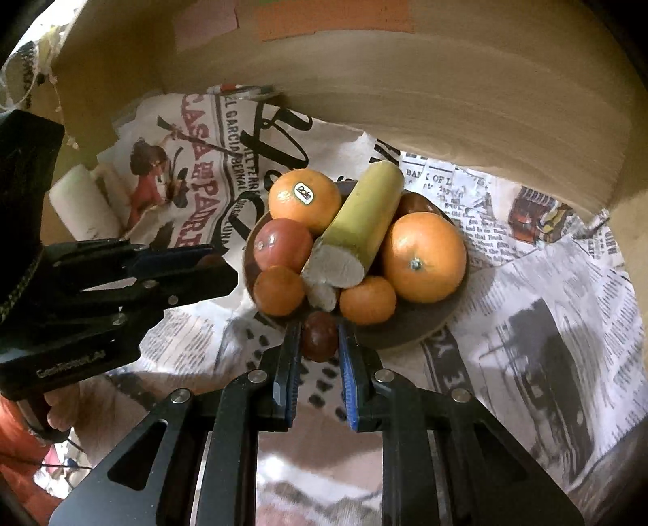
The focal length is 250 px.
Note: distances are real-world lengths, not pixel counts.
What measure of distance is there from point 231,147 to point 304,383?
0.256 metres

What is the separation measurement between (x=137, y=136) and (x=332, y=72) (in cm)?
29.3

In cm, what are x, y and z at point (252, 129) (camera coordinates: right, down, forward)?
(-7.3, -15.7, 24.4)

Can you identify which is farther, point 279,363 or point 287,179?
point 287,179

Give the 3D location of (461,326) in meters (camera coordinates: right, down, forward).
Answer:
(0.112, 0.045, 0.168)

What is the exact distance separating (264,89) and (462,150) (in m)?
0.279

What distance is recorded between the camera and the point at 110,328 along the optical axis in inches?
2.49

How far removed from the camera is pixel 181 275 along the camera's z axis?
4.30 inches

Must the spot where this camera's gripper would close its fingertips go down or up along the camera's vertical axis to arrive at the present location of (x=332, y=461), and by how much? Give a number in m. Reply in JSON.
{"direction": "down", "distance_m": 0.079}

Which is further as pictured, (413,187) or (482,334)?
(413,187)

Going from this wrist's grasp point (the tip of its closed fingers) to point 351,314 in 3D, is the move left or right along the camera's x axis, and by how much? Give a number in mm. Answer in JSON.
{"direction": "right", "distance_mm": 21}

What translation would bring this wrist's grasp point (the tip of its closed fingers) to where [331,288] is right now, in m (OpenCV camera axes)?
(0.009, -0.023, 0.036)

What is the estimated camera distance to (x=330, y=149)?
28.0 centimetres

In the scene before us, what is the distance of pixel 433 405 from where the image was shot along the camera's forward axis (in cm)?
6.3

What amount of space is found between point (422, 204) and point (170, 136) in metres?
0.321

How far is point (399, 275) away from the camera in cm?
15.8

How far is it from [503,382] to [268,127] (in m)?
0.331

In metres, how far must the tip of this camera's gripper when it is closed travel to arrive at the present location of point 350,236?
0.059

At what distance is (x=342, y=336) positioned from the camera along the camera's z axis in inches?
4.22

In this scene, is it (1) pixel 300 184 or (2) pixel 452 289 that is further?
(1) pixel 300 184

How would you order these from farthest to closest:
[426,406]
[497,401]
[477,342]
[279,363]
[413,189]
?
[413,189], [477,342], [497,401], [279,363], [426,406]

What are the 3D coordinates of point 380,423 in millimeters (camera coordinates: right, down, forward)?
(19, 47, 64)

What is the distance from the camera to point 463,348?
15.6cm

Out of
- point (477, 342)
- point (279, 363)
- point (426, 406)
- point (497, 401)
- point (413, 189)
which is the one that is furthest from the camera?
point (413, 189)

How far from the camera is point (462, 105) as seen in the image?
0.683 ft

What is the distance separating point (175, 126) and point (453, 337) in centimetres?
38.0

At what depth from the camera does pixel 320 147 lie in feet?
0.909
